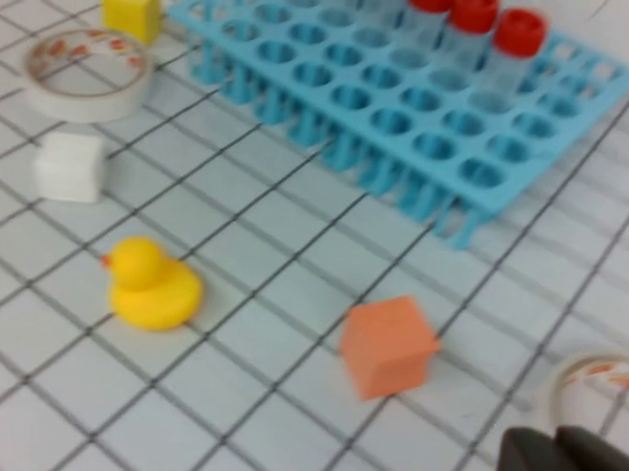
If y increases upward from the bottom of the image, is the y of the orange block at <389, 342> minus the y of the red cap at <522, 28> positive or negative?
Negative
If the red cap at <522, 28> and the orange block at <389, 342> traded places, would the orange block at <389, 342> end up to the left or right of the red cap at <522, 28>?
Right
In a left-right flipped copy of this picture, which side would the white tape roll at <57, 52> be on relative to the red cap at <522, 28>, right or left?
Right
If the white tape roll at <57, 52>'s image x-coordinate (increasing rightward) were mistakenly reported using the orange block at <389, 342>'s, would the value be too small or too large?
Too large
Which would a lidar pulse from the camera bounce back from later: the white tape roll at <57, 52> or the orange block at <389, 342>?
The white tape roll
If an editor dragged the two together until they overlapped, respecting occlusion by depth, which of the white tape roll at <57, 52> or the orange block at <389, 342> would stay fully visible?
The orange block
